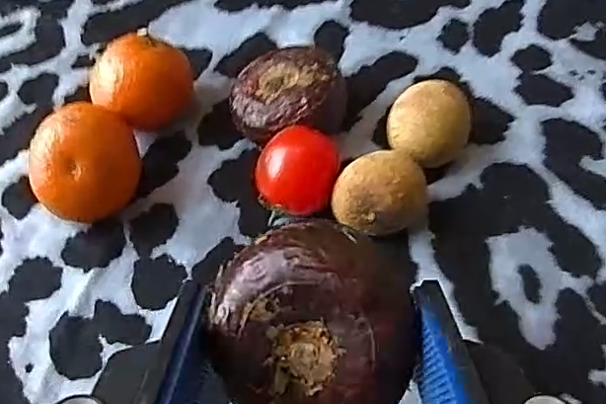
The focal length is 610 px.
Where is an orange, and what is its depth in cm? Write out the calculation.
Position in the image: (85, 165)
Opposite edges: (84, 103), (84, 221)
Size in the image = 221 − 103 = 118 px
Real size ≈ 3.9 cm
Distance from the camera = focal length × real size ÷ size in the image = 610 × 3.9 ÷ 118 = 20.2 cm
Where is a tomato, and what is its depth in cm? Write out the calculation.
Position in the image: (299, 161)
Opposite edges: (260, 157), (334, 181)
Size in the image = √((334 − 260)² + (181 − 157)²) = 78 px
Real size ≈ 2.4 cm
Distance from the camera = focal length × real size ÷ size in the image = 610 × 2.4 ÷ 78 = 18.8 cm
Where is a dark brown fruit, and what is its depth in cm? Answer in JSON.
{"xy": [310, 344], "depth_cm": 10.4}
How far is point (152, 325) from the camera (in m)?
0.172
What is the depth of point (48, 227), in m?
0.203
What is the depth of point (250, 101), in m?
0.207
